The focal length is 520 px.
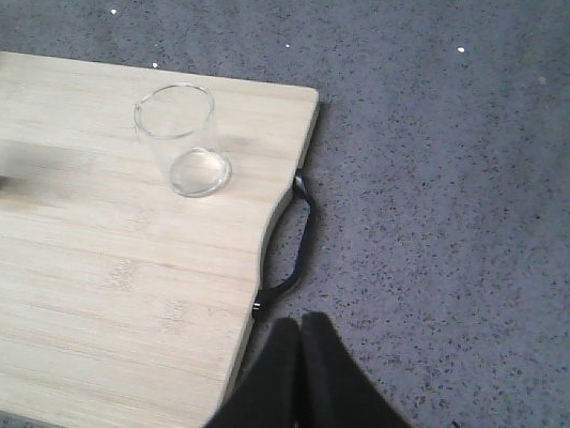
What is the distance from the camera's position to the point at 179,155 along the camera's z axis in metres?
0.332

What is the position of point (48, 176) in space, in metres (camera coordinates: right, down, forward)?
(-0.167, -0.027, 0.379)

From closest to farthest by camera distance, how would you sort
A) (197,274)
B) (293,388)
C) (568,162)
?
(293,388) < (197,274) < (568,162)

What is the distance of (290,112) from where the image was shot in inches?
15.61

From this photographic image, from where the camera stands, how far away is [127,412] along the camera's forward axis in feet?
0.901

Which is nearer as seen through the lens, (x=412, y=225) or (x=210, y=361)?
(x=210, y=361)

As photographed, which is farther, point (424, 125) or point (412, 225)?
point (424, 125)

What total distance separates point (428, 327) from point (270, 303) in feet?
0.311

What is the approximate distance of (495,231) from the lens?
0.340 metres

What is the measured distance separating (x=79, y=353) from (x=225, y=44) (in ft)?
0.992

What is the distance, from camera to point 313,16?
0.497 m

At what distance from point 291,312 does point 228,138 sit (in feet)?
0.465

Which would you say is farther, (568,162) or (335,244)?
(568,162)

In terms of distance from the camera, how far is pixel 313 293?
0.325m

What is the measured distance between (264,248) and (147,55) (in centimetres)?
24.6

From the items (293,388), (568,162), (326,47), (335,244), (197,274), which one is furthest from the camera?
(326,47)

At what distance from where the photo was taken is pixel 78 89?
43.2cm

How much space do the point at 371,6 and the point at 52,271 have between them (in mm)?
365

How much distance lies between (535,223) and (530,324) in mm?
74

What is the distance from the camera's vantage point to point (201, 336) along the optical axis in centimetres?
29.5

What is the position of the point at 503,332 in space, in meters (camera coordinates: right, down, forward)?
(0.126, 0.068, 0.300)

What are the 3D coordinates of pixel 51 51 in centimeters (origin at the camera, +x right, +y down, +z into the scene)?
(-21.3, -14.9, 49.3)

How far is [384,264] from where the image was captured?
333mm
